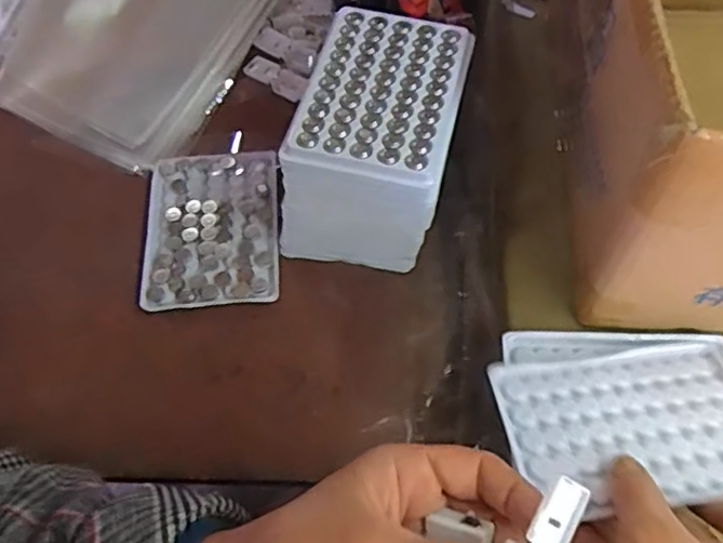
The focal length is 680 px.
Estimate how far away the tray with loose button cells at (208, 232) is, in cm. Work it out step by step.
Opposite edges: (208, 155), (208, 307)
Physical span ~ 10.9 cm
Span in the image = 307 - 155 = 152 px
Distance = focal length * physical span / span in the image = 680 * 10.9 / 152 = 48.8 cm
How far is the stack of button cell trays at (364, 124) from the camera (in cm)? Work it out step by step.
Opposite edges: (396, 15), (338, 261)
Physical span ~ 16.8 cm
Span in the image = sqrt((396 - 338)**2 + (261 - 15)**2) = 253 px
Distance = focal length * physical span / span in the image = 680 * 16.8 / 253 = 45.2 cm
